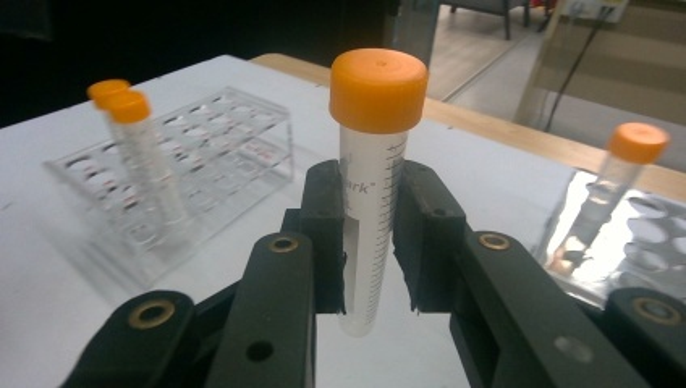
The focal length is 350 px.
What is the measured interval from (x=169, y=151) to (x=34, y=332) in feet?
0.45

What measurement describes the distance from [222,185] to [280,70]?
14.37 inches

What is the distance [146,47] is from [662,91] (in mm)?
1608

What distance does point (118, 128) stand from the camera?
7.77 inches

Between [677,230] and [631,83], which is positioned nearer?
[677,230]

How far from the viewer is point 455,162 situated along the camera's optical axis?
365mm

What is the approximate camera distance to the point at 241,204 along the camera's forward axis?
30.5 centimetres

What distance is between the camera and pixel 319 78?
1.866ft

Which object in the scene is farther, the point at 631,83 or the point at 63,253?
the point at 631,83

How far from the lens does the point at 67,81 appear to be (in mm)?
772

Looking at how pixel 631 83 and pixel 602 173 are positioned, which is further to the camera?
pixel 631 83

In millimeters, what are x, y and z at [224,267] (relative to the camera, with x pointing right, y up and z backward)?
(-86, -54, -256)

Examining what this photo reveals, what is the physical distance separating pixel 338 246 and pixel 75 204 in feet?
0.87

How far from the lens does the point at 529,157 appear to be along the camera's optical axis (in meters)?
0.38

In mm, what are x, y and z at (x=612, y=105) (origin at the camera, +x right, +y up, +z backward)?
(976, 319, -1262)

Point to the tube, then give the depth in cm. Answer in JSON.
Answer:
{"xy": [371, 212], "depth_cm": 8.5}

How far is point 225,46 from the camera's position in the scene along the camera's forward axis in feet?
3.92

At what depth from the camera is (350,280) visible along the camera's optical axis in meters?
0.11
